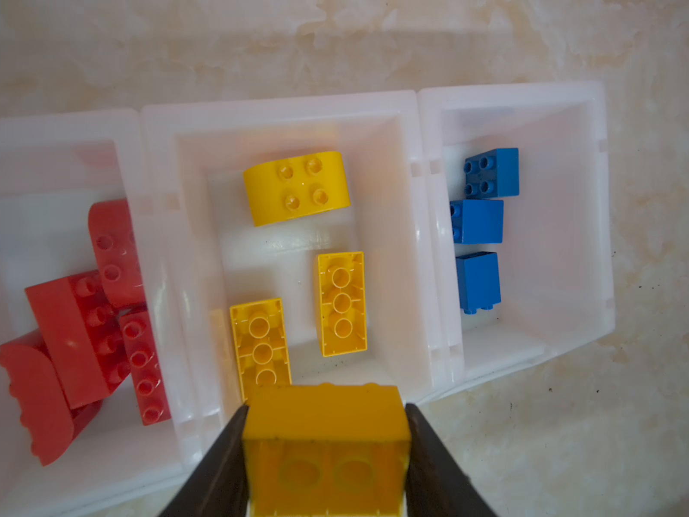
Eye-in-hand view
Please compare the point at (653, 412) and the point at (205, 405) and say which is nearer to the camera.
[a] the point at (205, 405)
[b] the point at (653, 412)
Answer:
a
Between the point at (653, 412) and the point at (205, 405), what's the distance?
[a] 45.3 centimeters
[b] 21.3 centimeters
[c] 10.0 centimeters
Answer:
a
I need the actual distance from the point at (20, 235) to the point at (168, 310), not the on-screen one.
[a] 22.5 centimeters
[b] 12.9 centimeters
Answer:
b
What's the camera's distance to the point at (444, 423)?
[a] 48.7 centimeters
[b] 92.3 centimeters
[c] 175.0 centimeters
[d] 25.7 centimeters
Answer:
d
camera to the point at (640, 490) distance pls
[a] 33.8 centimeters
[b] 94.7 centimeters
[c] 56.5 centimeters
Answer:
a
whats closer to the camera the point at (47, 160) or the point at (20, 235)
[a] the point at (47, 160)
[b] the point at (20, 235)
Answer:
a
